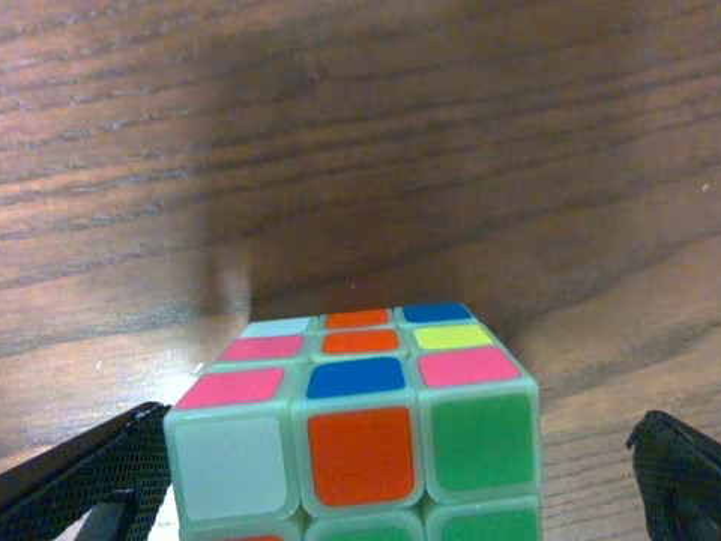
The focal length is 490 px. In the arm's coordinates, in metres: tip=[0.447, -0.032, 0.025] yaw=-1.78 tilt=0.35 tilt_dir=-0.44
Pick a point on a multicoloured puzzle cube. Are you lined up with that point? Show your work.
Multicoloured puzzle cube: at (352, 430)
Spot straight below the gripper: (398, 447)
Gap right in the image ≈ -0.009 m
Gap up in the image ≈ 0.012 m
Image right, in the arm's axes = (cos(yaw), sin(yaw)) = (cos(-1.78), sin(-1.78)) = (-0.208, -0.978)
Image up, in the arm's axes = (-sin(yaw), cos(yaw)) = (0.978, -0.208)
Move = gap right × image right + gap up × image up = -0.009 × (-0.208, -0.978) + 0.012 × (0.978, -0.208) = (0.014, 0.006) m
New position = tip + move = (0.447, -0.032) + (0.014, 0.006) = (0.461, -0.026) m
Length of the move = √(0.014² + 0.006²) = 0.015 m
Lined up (within 0.02 m)? 0.015 < 0.02, so yes
